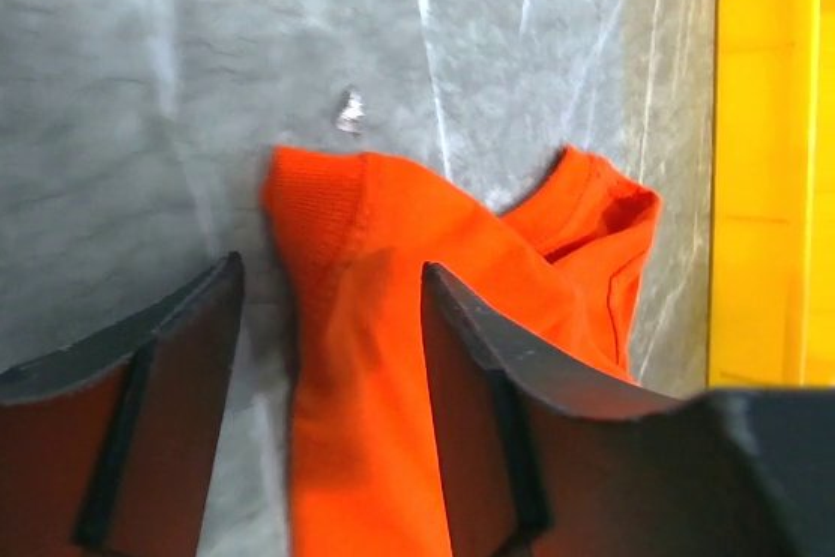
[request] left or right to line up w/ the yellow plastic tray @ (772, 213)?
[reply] right
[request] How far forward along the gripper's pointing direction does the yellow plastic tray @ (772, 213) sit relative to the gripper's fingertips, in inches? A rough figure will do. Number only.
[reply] 7
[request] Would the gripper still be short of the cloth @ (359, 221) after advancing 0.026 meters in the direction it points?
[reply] No.
